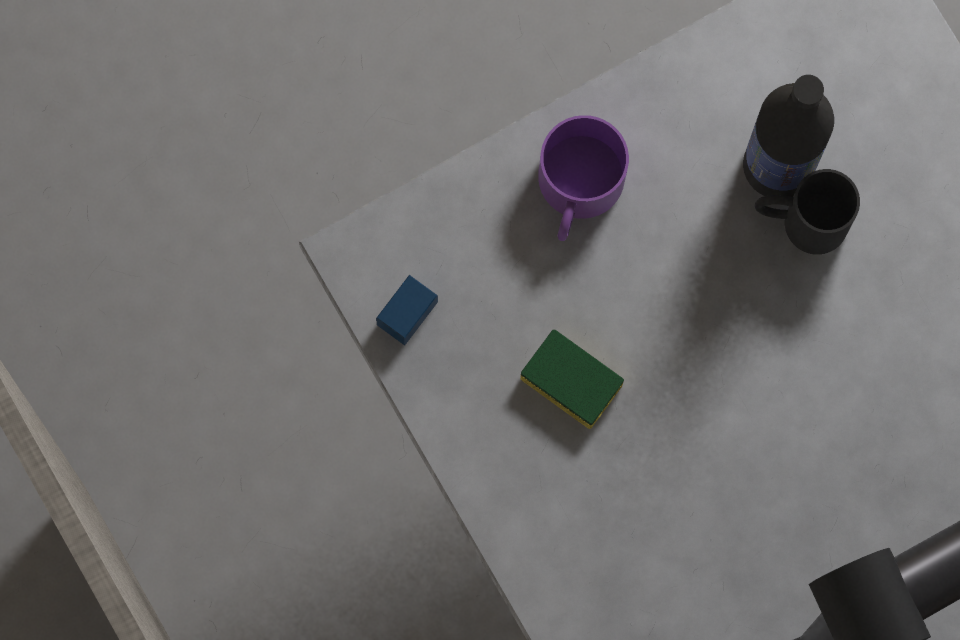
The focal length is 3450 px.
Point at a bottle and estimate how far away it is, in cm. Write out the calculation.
Position in the image: (788, 137)
Edges: (755, 123), (824, 148)
Apparent span = √((824 - 755)² + (148 - 123)²) = 73 px
True span ≈ 7.4 cm
Depth = focal length × true span / apparent span = 3450 × 7.4 / 73 = 349.7 cm
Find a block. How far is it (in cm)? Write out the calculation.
Position in the image: (407, 310)
Edges: (389, 333), (425, 286)
Apparent span = √((425 - 389)² + (333 - 286)²) = 59 px
True span ≈ 6.2 cm
Depth = focal length × true span / apparent span = 3450 × 6.2 / 59 = 362.5 cm
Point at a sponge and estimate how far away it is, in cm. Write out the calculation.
Position in the image: (571, 379)
Edges: (535, 352), (607, 404)
Apparent span = √((607 - 535)² + (404 - 352)²) = 89 px
True span ≈ 9.2 cm
Depth = focal length × true span / apparent span = 3450 × 9.2 / 89 = 356.6 cm
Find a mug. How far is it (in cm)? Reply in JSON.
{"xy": [816, 211], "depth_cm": 363.1}
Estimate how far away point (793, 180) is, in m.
3.56
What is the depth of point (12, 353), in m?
4.31
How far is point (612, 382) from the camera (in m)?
3.56
